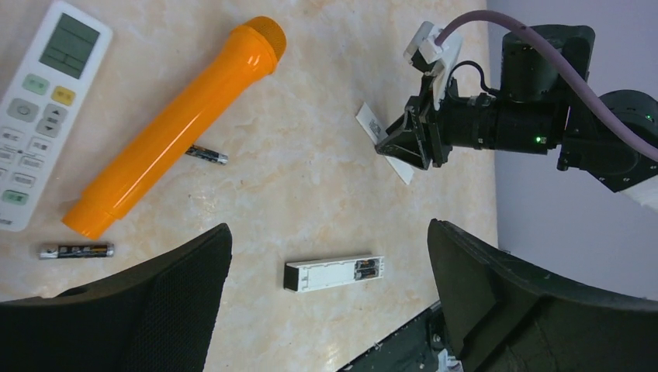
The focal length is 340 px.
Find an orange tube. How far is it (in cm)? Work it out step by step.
Location: (247, 58)
Edges: (82, 234), (277, 25)
Size in the image = sqrt((277 - 82)**2 + (234 - 25)**2) = 286 px
Physical size ~ 22.8 cm
Depth = focal length * physical size / size in the image = 340 * 22.8 / 286 = 27.1 cm
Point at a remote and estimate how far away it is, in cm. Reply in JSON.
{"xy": [53, 77], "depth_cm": 21.3}
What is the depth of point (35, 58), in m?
0.207
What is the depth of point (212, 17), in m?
0.307
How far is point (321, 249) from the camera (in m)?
0.403
